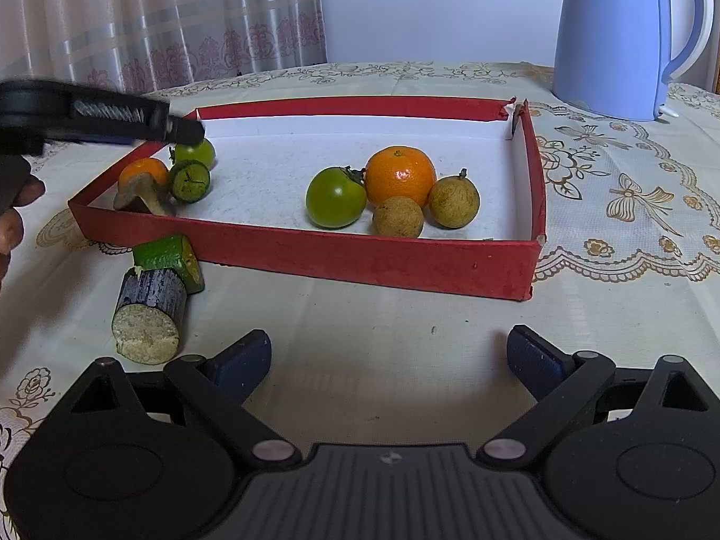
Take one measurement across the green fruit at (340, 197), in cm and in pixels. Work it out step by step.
Physical size: about 3.4 cm
Edges: (305, 199), (366, 196)
Size in the image = sqrt((366 - 305)^2 + (199 - 196)^2) = 61 px
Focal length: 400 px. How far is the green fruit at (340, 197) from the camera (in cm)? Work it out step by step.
Distance from the camera = focal length * physical size / size in the image = 400 * 3.4 / 61 = 22.3 cm
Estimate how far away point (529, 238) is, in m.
0.181
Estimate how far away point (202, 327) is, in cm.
16.6
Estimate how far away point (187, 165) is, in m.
0.242
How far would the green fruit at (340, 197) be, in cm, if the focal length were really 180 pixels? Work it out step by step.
Distance from the camera = focal length * physical size / size in the image = 180 * 3.4 / 61 = 10.0 cm
